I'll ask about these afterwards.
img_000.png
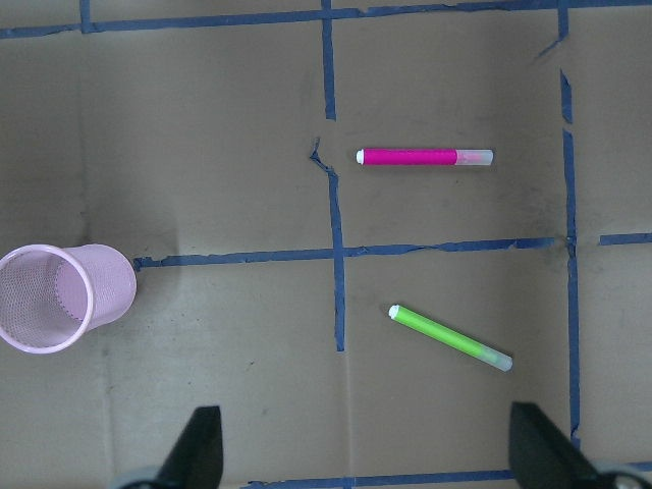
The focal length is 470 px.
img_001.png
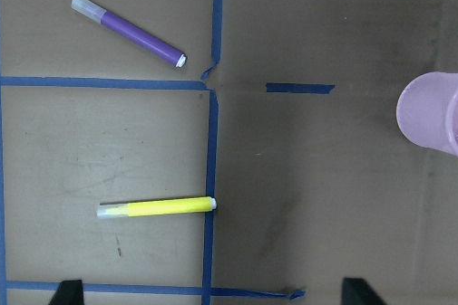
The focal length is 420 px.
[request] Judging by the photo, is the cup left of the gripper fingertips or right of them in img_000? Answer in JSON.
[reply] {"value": "left"}
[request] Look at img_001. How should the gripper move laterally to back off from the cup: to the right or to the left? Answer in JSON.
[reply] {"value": "left"}
